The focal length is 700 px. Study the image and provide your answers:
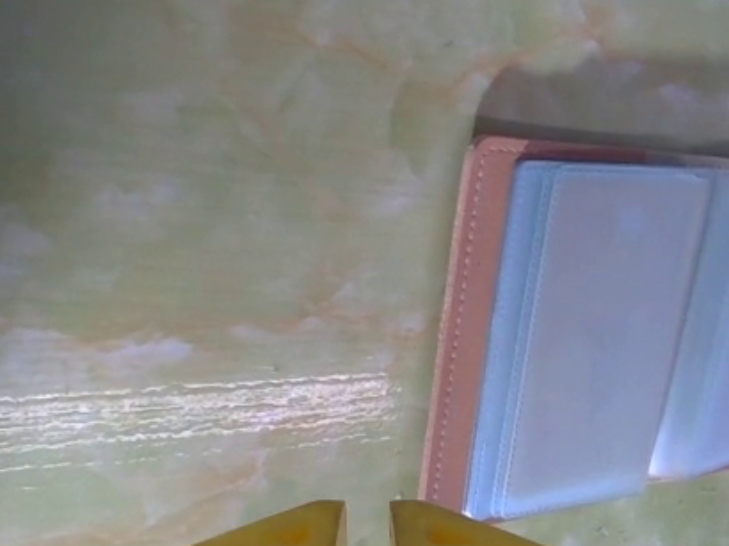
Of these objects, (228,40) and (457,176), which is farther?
(457,176)

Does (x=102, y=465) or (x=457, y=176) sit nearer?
(x=102, y=465)

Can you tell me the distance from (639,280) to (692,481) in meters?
0.10

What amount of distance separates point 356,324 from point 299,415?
25 millimetres

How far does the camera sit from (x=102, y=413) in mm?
139

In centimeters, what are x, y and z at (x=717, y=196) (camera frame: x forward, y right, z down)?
(19.1, 9.7, -2.1)

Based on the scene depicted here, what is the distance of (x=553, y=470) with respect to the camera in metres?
0.19

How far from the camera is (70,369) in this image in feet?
0.44

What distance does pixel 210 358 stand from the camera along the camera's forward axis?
14.7 cm

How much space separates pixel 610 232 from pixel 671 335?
4.2 cm

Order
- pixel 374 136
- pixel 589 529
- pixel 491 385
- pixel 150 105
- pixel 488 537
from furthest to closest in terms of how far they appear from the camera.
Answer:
1. pixel 589 529
2. pixel 491 385
3. pixel 374 136
4. pixel 150 105
5. pixel 488 537

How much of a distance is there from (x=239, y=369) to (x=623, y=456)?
0.12m

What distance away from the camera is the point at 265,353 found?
0.15 m

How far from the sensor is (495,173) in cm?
16.3

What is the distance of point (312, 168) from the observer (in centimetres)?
14.6

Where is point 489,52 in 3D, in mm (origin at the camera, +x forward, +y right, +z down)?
(159, 29, -50)

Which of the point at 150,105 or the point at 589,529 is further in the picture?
the point at 589,529

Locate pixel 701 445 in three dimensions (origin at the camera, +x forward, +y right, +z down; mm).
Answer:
(217, 105, 54)

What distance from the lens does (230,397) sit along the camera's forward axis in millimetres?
152

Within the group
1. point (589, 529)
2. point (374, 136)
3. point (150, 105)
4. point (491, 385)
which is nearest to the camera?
point (150, 105)

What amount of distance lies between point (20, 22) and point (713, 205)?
0.565ft

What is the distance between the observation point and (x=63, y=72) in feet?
0.39

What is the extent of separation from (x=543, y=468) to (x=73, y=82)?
0.15 m
